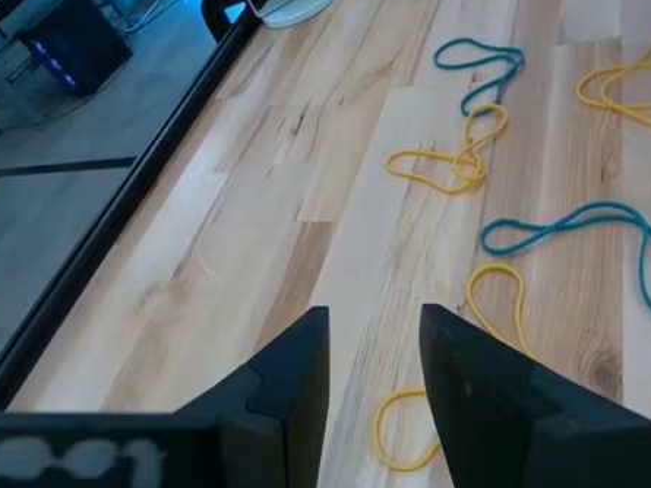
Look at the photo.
Pixel (378, 384) sits 256 millimetres from the camera.
The range from the camera to pixel (357, 205) is 345 millimetres.
The depth of pixel (470, 263) is 278 millimetres.
Pixel (37, 171) is at a depth of 2692 millimetres.
Comparing how far pixel (521, 295) and pixel (87, 164) are from the camera, the nearer is pixel (521, 295).
From where the picture was taken, pixel (135, 94) is about 2798 millimetres away.
Going straight from pixel (521, 295) to pixel (470, 263) covers 36 millimetres.
